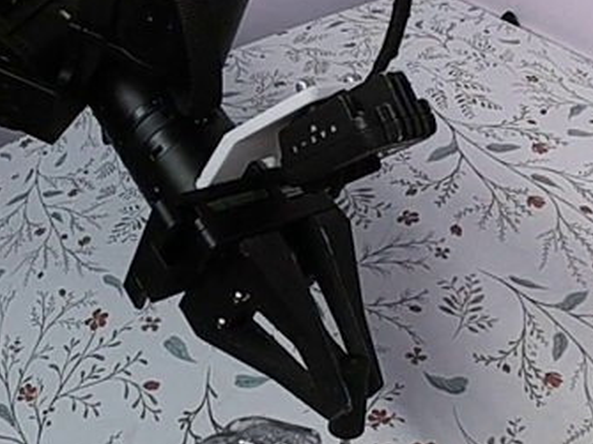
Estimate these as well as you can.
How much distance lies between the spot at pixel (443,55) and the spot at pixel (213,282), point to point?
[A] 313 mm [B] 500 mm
B

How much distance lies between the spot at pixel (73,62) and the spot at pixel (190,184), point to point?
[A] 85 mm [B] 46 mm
A

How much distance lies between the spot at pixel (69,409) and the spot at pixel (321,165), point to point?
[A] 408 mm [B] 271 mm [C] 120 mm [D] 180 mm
B

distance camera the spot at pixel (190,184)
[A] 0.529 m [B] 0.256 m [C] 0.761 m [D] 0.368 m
B

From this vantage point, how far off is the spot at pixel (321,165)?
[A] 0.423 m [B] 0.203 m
B

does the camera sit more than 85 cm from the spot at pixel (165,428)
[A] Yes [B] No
B

